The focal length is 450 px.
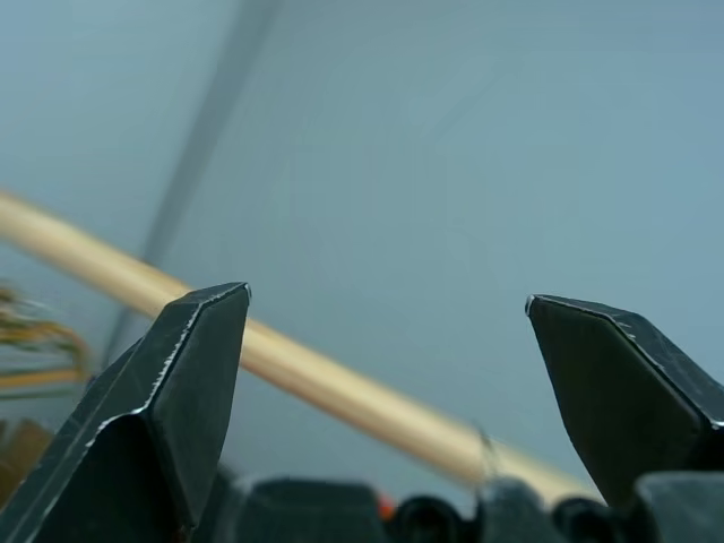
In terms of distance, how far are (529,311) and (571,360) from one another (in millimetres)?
22

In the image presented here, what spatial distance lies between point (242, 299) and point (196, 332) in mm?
28

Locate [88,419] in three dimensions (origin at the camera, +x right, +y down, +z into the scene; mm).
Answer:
(-34, 19, 57)

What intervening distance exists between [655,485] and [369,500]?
34mm

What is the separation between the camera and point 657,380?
64 mm

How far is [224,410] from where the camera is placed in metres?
0.083

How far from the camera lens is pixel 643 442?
6.7cm

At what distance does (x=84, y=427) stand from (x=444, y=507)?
0.048 metres

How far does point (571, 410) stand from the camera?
0.284ft

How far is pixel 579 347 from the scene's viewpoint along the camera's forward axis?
0.273 ft

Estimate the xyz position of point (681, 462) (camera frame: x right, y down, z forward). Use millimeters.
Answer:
(45, 26, 61)

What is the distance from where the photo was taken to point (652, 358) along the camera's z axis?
0.067 metres

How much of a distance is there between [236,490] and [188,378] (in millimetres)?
21

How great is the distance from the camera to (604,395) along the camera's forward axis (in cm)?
7.5

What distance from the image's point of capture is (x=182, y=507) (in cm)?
6.4

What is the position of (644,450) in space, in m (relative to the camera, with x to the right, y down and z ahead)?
(0.044, 0.028, 0.067)

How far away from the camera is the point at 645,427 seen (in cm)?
6.6
